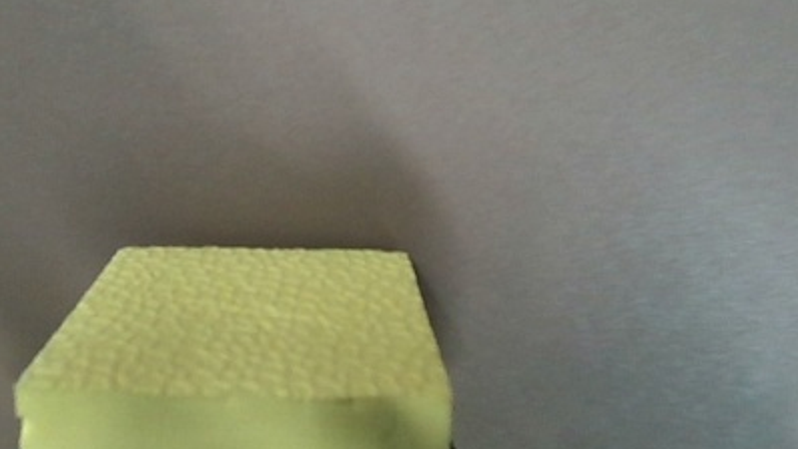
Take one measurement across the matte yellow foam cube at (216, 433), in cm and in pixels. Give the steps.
Real size: about 5.8 cm
Edge pixels: (23, 436), (450, 430)
Size in the image = sqrt((450 - 23)^2 + (436 - 430)^2) = 427 px
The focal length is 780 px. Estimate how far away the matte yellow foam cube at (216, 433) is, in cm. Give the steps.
Depth = focal length * real size / size in the image = 780 * 5.8 / 427 = 10.6 cm
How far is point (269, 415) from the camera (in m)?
0.103
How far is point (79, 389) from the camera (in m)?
0.103
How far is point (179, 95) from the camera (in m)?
0.163
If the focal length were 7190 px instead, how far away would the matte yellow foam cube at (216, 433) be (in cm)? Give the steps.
Depth = focal length * real size / size in the image = 7190 * 5.8 / 427 = 97.7 cm
